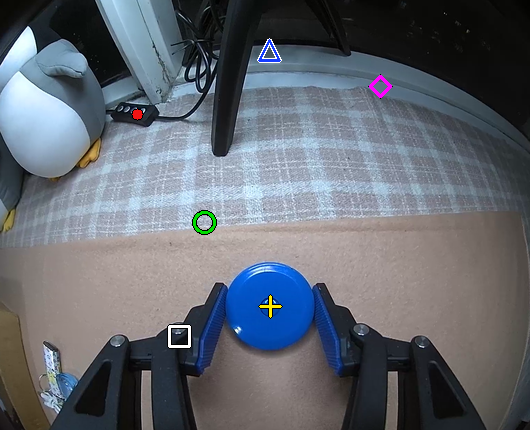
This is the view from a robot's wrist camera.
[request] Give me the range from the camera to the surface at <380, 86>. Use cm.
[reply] 19.0
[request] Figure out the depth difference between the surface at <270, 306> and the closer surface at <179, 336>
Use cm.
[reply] 4.0
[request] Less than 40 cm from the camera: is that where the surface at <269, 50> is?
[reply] Yep.
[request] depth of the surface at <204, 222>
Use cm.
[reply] 14.0
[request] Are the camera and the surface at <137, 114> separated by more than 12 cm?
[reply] Yep.
